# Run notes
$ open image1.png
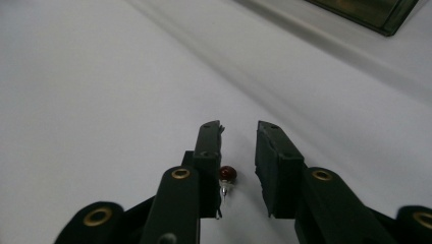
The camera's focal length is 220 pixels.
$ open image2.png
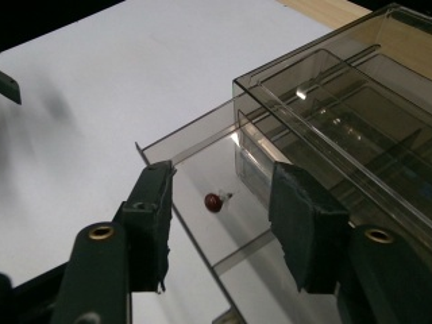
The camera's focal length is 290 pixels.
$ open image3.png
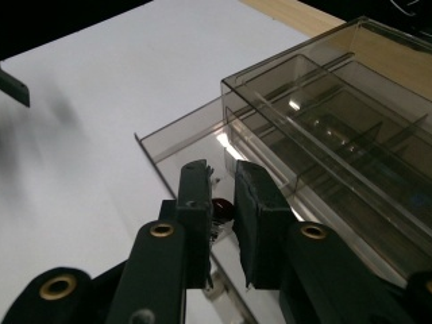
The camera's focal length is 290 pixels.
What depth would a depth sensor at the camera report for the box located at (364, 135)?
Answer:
18.4 centimetres
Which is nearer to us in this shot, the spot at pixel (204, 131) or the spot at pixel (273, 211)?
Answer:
the spot at pixel (273, 211)
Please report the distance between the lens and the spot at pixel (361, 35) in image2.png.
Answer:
21.5 centimetres
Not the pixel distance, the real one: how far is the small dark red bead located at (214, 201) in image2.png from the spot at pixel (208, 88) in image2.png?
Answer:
14.0 centimetres
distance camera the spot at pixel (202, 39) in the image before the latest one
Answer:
37.4 centimetres
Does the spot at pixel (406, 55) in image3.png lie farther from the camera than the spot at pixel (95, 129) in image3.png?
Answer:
no
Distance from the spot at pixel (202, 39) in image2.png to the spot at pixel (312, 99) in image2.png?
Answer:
22.0 centimetres
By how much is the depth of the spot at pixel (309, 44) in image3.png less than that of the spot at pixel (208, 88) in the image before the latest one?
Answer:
9.9 centimetres
